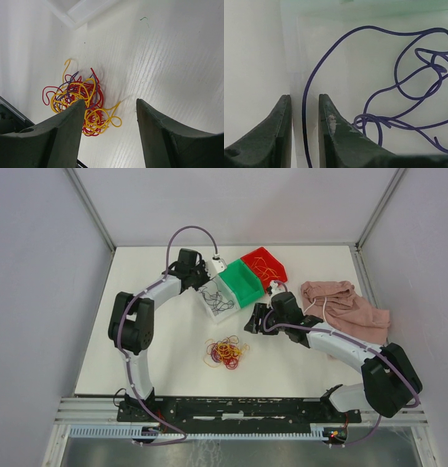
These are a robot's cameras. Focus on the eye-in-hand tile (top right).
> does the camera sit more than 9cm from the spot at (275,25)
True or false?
True.
